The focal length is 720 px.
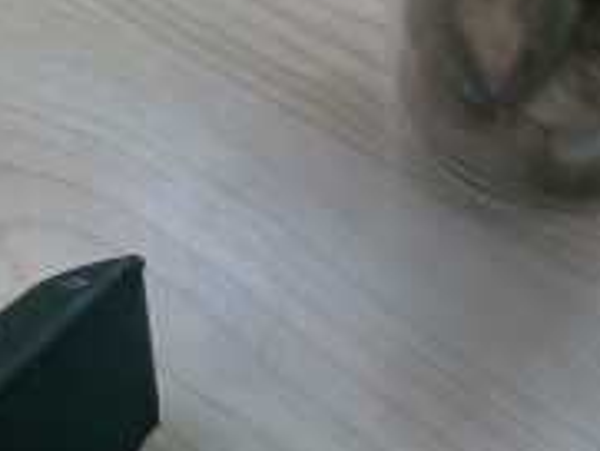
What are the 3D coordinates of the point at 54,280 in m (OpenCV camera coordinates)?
(-0.026, 0.006, 0.082)

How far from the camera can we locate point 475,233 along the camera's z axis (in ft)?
0.389

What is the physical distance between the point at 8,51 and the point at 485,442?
114 mm

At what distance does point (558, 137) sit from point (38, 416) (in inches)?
3.15

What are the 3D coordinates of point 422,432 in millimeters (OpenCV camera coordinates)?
(18, 30, 102)

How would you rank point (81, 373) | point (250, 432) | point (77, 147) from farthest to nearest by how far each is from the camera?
point (77, 147), point (250, 432), point (81, 373)

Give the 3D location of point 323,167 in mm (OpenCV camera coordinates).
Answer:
(5, -10, 128)

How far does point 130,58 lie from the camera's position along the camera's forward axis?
0.146 meters

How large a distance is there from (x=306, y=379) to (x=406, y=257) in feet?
0.085

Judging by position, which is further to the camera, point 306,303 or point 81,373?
point 306,303

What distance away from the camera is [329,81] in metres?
0.139

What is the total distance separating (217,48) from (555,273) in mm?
79

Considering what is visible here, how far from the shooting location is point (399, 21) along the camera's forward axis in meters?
0.116

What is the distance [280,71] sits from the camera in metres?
0.141

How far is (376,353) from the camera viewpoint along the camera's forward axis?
109 mm

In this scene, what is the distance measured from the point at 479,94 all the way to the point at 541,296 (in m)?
0.034

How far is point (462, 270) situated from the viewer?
115 mm

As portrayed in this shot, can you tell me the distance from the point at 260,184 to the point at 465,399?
0.051 meters

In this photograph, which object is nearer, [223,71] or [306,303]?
[306,303]

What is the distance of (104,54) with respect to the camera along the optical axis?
147 millimetres

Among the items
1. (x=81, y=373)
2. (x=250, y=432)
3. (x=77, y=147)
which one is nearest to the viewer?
(x=81, y=373)

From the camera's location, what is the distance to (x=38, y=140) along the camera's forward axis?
13.6cm

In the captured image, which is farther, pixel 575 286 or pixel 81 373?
pixel 575 286
